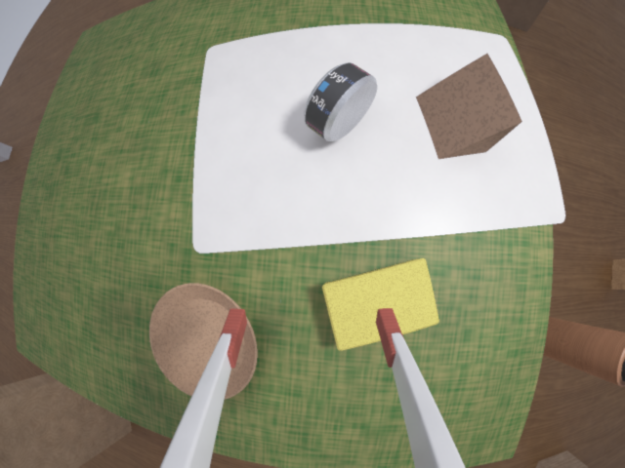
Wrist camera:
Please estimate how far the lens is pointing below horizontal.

Around 82 degrees.

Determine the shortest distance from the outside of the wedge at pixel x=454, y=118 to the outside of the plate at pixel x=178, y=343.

Around 28 centimetres.

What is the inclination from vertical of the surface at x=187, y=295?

Around 49 degrees.

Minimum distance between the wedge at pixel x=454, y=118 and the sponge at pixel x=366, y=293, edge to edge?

Around 12 centimetres.

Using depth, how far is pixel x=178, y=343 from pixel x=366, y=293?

Around 23 centimetres.

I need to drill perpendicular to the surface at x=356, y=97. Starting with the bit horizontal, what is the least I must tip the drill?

Around 1 degree.

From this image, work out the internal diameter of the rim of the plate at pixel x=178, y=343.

Around 14 centimetres.

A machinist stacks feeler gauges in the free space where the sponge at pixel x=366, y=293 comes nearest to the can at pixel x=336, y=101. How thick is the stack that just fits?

Around 14 centimetres.

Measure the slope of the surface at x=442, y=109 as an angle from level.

Around 51 degrees.

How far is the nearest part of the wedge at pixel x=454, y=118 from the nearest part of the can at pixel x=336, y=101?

Around 7 centimetres.

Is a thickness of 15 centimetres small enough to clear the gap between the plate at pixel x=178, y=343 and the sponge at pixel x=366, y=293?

No.

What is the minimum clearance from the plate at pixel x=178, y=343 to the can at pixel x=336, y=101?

Around 19 centimetres.

